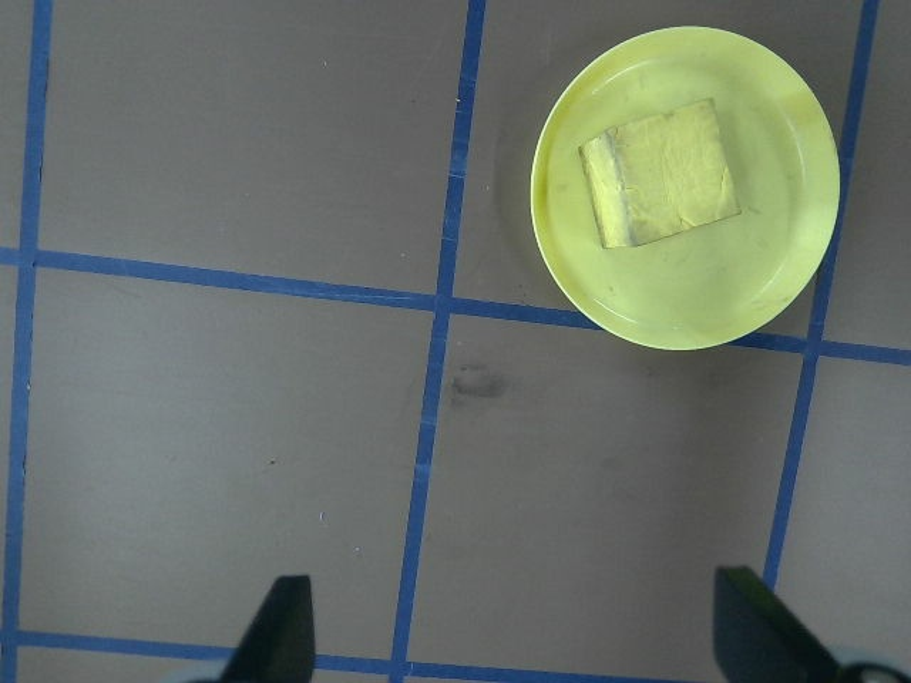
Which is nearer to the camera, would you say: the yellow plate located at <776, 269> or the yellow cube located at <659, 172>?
yellow cube

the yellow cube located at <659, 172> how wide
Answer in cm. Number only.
7.2

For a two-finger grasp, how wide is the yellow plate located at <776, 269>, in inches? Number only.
7.3

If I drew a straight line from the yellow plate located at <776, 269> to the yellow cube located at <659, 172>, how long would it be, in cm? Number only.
12.2

